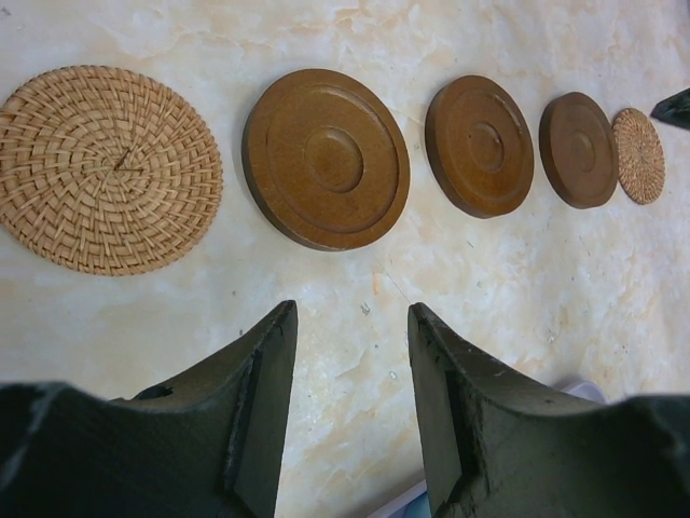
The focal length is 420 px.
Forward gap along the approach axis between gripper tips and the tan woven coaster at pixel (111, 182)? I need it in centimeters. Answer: Approx. 6.8 centimeters
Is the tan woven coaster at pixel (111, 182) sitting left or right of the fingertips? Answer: Left
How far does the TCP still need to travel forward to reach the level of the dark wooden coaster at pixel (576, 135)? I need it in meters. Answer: Approx. 0.259 meters
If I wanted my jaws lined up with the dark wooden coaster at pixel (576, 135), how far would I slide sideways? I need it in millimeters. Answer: 207 millimeters to the right
